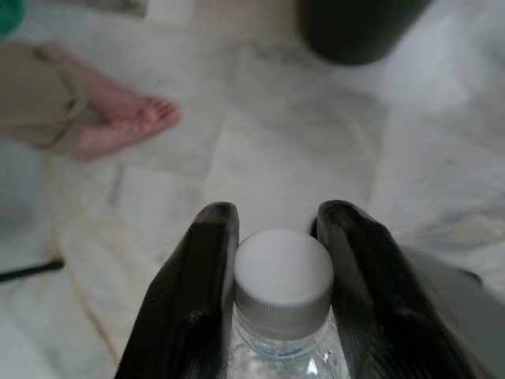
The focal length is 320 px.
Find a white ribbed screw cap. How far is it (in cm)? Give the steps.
Location: (282, 278)
Edge pixels: (284, 229), (284, 340)
Size in pixels = 340 − 229 = 111 px
Actual size ≈ 2.9 cm
Distance from the camera = focal length × actual size ÷ size in pixels = 320 × 2.9 ÷ 111 = 8.4 cm
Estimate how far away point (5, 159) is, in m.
0.81
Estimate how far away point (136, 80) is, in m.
0.77
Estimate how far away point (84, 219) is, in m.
0.71
